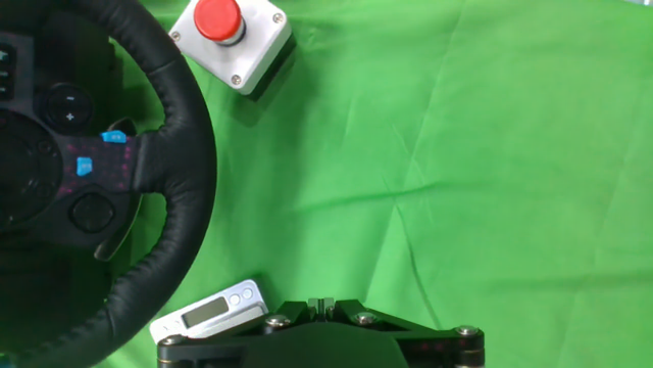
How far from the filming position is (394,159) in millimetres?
417

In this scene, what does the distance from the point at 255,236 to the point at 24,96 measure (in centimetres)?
21.1

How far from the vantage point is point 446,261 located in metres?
0.416

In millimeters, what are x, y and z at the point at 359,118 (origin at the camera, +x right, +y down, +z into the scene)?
(27, -56, 418)

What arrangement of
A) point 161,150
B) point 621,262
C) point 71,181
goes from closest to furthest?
point 71,181
point 161,150
point 621,262

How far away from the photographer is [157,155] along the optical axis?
32.5 centimetres

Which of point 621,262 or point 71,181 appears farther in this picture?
point 621,262

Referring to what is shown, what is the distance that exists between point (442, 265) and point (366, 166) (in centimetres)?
11.2

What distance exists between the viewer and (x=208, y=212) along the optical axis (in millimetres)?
346

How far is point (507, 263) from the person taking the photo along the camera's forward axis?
414 millimetres

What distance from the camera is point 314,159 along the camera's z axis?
0.420 m

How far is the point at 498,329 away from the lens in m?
0.416

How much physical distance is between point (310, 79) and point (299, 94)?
17 mm

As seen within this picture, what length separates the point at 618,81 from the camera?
409mm

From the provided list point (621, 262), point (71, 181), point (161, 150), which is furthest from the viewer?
point (621, 262)

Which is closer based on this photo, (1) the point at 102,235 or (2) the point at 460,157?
(1) the point at 102,235

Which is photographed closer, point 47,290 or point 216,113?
point 47,290

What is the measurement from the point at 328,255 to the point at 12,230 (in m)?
0.239

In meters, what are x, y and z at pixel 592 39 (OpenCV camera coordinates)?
(0.232, -0.124, 0.410)

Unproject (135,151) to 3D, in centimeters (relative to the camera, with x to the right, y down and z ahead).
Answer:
(-13.4, -1.9, 31.9)

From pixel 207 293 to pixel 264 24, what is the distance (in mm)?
243

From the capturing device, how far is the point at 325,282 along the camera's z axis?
0.421 m

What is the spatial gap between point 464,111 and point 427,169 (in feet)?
0.201
